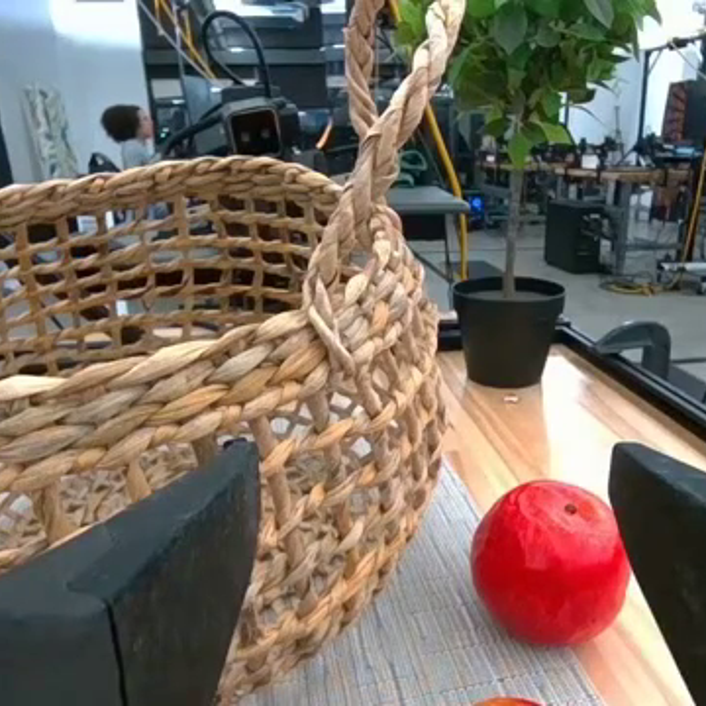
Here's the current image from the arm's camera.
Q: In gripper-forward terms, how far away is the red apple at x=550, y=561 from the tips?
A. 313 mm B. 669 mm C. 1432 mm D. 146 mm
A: D.
